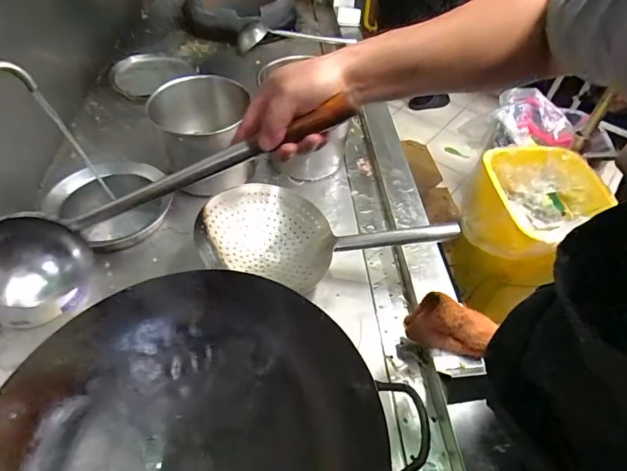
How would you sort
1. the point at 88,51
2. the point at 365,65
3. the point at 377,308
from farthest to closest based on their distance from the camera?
the point at 88,51
the point at 377,308
the point at 365,65

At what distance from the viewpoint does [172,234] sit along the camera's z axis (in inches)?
33.86

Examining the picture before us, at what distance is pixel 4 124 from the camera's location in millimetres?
857

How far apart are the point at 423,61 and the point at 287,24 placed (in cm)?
141.0

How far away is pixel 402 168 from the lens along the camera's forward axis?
1.009 meters

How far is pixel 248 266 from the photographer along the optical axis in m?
0.770

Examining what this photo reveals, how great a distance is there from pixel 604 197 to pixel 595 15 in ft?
4.293

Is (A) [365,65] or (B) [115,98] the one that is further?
(B) [115,98]

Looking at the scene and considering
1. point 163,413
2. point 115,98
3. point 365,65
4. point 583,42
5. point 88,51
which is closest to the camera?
point 583,42

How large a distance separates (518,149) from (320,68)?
1.333 metres

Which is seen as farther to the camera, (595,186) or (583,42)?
(595,186)

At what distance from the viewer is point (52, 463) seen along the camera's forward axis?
1.567ft

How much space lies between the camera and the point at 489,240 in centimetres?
134.4

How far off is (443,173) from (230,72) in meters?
1.435

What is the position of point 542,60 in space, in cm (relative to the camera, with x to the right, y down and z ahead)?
(23.9, -18.2, 41.9)

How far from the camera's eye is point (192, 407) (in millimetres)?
563

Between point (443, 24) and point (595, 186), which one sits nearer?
point (443, 24)

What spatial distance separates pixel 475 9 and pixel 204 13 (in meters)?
1.318

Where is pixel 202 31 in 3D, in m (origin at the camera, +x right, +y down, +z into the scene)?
(-0.426, -0.785, 1.554)

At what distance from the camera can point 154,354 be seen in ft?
1.856

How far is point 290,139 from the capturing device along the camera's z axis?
413mm

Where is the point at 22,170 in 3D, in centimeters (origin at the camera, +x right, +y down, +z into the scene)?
(-69.1, -15.3, 95.9)

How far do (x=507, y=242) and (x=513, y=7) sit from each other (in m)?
0.989
